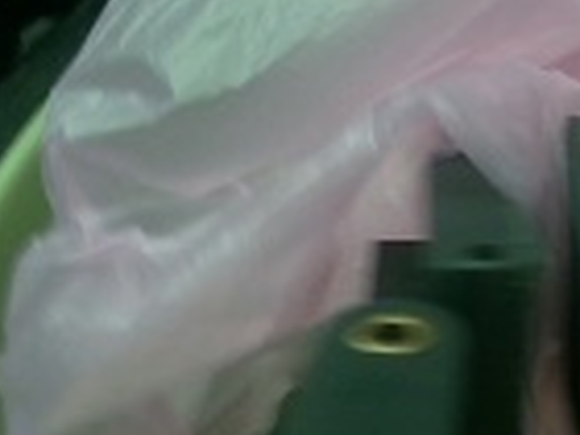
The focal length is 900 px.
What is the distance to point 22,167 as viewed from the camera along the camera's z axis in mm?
222

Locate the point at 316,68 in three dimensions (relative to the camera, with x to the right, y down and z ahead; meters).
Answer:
(0.003, -0.017, 0.102)

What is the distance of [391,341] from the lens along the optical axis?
0.07 metres

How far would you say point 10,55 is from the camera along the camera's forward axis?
2.15m

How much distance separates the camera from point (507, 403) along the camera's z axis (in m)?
0.08

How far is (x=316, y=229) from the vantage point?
0.321 ft

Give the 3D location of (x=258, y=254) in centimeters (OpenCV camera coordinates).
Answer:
(-0.3, 0.4, 10.0)

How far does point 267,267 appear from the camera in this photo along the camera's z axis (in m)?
0.10

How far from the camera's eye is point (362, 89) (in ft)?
0.33

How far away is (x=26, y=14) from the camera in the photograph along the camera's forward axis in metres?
2.15

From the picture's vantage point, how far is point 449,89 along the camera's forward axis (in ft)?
0.31

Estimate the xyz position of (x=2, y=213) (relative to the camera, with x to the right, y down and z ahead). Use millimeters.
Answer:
(-63, -1, 217)
